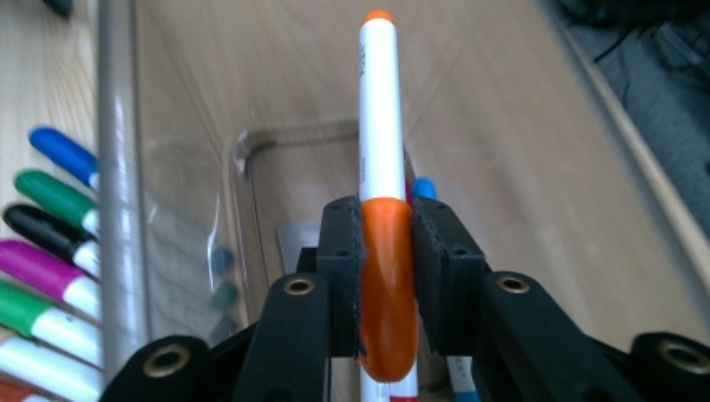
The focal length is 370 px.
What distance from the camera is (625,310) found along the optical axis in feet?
0.814

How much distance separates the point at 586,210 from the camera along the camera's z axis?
0.270 m

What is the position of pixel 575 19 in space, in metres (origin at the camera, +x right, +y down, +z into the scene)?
(0.813, -0.670, 1.329)

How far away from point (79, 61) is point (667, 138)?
157.3 centimetres

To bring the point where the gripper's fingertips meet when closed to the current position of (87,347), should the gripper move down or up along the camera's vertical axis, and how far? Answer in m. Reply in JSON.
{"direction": "down", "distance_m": 0.064}

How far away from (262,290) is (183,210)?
68 mm

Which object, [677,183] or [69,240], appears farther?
[677,183]

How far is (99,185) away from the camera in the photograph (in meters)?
0.090

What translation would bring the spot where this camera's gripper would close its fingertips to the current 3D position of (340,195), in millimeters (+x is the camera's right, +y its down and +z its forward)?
(-18, -10, 127)

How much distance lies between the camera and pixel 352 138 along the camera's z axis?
255mm

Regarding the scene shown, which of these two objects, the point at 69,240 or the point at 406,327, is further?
the point at 69,240

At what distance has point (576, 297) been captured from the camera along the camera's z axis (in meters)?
0.244

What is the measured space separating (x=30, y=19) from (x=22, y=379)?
229 millimetres

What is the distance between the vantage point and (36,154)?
214 millimetres

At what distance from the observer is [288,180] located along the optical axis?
23.7 centimetres

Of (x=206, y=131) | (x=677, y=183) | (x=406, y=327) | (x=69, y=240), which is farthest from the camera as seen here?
(x=677, y=183)

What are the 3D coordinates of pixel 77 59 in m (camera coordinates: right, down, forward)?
(-0.185, -0.095, 0.241)

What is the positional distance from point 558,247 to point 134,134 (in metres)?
0.262

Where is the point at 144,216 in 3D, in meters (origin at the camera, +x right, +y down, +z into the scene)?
(-0.053, 0.004, 0.091)

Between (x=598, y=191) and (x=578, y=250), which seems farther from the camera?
(x=598, y=191)

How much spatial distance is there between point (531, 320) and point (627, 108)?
1513 millimetres

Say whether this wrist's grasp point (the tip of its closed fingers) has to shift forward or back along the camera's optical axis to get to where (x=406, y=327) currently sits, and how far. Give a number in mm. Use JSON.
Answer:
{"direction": "back", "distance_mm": 21}

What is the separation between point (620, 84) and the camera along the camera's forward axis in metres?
1.264

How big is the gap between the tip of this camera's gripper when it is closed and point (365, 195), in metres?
0.013

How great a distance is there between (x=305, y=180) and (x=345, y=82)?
0.085 metres

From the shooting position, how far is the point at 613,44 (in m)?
1.329

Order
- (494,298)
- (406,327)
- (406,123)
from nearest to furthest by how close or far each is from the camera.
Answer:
1. (494,298)
2. (406,327)
3. (406,123)
